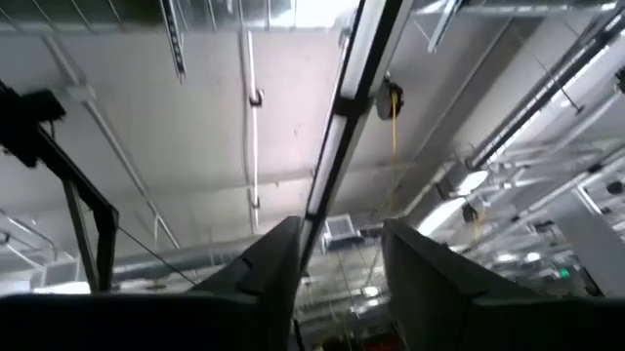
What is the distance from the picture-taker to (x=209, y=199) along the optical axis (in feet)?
11.366

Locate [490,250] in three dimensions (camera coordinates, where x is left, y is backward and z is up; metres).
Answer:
(-3.411, -6.049, -1.413)

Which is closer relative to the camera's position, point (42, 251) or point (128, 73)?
point (128, 73)

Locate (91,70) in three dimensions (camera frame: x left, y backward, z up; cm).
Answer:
(141.2, -200.2, 67.6)

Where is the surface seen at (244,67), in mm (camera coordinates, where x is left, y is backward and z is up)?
(487, -2258, 777)

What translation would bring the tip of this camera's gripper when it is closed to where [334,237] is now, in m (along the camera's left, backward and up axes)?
(-0.260, -3.889, -0.748)

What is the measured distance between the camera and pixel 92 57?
1928mm

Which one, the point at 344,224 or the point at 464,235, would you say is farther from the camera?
the point at 464,235

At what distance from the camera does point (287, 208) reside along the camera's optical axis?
12.987 feet

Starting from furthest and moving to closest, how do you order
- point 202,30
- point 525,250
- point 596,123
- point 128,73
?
point 525,250
point 596,123
point 128,73
point 202,30

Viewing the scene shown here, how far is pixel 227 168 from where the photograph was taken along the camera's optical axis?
311.3 cm

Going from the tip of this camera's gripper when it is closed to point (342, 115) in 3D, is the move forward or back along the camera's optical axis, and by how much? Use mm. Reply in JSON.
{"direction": "forward", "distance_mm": 1488}

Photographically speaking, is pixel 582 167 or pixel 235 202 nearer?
pixel 235 202

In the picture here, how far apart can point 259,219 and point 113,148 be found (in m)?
1.922

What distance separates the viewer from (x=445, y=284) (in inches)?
2.55

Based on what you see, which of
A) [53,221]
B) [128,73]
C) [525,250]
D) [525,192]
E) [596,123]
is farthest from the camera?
[525,250]

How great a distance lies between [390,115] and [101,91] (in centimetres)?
212.7

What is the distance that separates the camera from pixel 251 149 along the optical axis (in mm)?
2978

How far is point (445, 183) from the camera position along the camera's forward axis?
415.8 centimetres

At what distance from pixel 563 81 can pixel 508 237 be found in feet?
13.070

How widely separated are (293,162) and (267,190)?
0.526 m

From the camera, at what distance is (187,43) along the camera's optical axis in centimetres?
200.6

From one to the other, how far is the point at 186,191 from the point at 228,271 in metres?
3.447

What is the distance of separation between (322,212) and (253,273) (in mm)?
2361

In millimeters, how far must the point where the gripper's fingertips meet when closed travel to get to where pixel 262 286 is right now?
52

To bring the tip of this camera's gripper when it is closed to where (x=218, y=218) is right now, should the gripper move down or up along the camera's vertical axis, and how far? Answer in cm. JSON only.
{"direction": "down", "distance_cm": 49.0}

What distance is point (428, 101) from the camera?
304.2 cm
